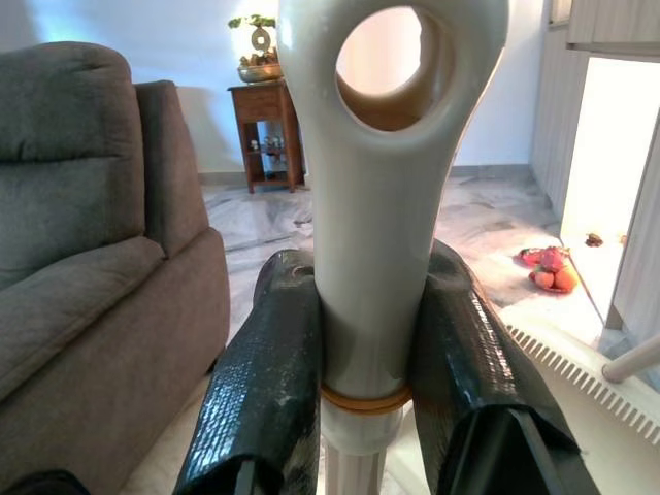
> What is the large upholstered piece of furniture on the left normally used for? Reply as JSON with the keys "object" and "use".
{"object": "sofa", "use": "sitting and relaxing"}
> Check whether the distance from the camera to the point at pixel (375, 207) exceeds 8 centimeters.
no
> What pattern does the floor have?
Grey marble-like veining
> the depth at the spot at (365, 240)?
6.7 centimeters
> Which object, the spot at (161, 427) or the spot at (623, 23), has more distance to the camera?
the spot at (623, 23)
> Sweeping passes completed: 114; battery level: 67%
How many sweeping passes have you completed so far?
114 passes
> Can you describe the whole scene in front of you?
I'm in a bright room with a pale marbled floor, and a pale, rounded piece with a hole through its top stands upright between my black gripper fingers. A brown-grey upholstered sofa is on the left, and a small wooden stand with a decorative plant is against the far wall. On the right there are some red and orange fruit-like items near the floor and a pale plastic piece with a row of slots.
